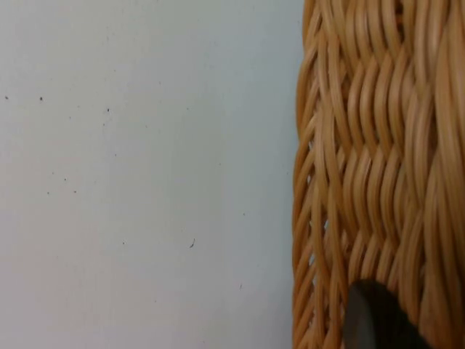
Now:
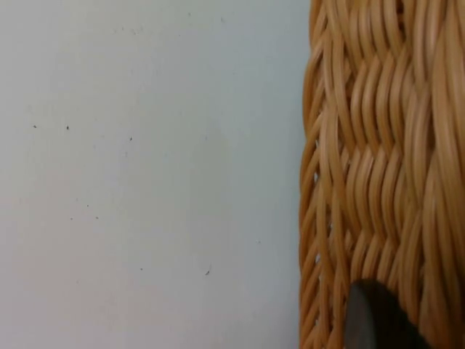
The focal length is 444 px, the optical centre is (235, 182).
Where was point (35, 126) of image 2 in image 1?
[6, 97]
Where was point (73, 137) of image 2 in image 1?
[44, 107]
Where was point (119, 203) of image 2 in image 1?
[96, 174]
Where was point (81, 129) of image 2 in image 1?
[53, 99]
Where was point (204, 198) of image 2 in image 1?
[184, 169]
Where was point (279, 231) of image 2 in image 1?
[262, 202]
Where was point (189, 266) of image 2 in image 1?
[170, 238]
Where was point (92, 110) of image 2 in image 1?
[63, 78]
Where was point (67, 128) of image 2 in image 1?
[41, 99]
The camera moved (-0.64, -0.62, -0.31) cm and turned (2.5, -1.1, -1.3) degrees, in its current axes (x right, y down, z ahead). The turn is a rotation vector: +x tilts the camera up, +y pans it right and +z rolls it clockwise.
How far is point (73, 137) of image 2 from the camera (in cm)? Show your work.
In image 1: (44, 107)
Lens distortion: small
Without the rotation = (44, 107) rotated by (-2.5, 1.1, 1.3) degrees = (57, 123)
Parallax in x = 57 - 73 = -16 px
Pixels from centre = 57 - 235 = -178 px
Depth = (focal length · move right - pixels from centre · move ahead) / parallax = (444 · (-0.64) - (-178) · (-0.31)) / (-16) = (-284.16 - 55.18) / (-16) = -339.34 / (-16) = 21.2 cm
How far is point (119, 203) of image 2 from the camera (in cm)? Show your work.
In image 1: (96, 174)
Lens distortion: small
Without the rotation = (96, 174) rotated by (-2.5, 1.1, 1.3) degrees = (105, 190)
Parallax in x = 105 - 119 = -14 px
Pixels from centre = 105 - 235 = -130 px
Depth = (focal length · move right - pixels from centre · move ahead) / parallax = (444 · (-0.64) - (-130) · (-0.31)) / (-14) = (-284.16 - 40.3) / (-14) = -324.46 / (-14) = 23.2 cm
